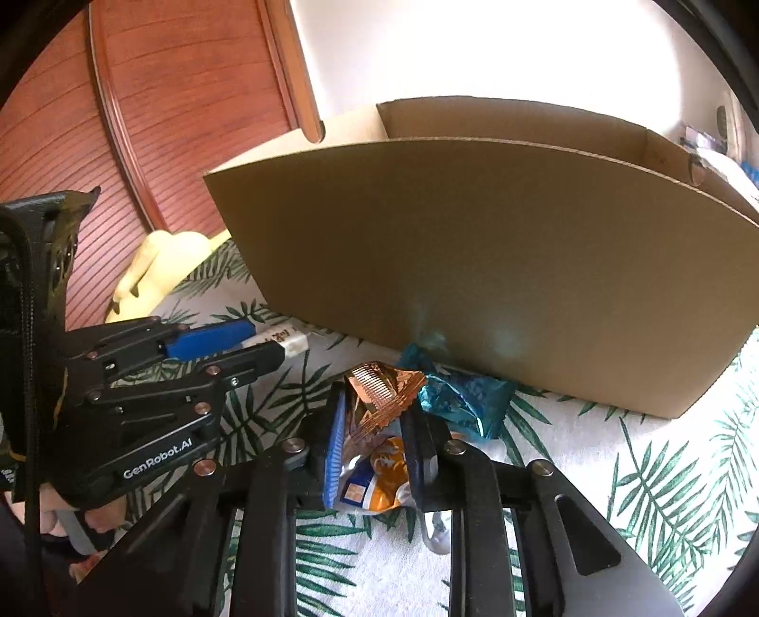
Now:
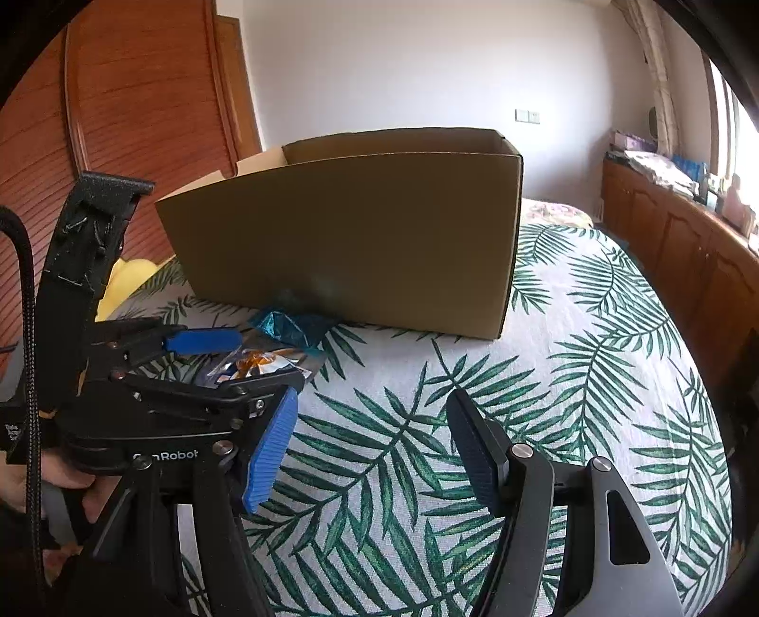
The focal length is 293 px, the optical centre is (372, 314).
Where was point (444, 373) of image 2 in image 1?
[634, 469]
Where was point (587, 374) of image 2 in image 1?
[729, 458]
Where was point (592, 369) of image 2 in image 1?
[733, 453]
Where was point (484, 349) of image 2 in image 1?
[664, 432]
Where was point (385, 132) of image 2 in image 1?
[519, 103]
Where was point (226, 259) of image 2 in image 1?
[335, 275]
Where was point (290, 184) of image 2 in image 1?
[523, 181]
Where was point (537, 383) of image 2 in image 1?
[700, 473]
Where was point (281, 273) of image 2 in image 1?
[439, 314]
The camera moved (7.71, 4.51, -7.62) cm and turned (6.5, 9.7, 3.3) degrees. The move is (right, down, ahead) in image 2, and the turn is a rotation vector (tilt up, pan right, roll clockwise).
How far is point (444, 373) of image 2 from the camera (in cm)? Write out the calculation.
Same point in image 1: (634, 469)
Lens distortion: too large to triangulate
Depth ≈ 17.5 cm
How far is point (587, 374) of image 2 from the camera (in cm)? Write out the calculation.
Same point in image 1: (729, 458)
Lens distortion: too large to triangulate
Depth ≈ 15.1 cm
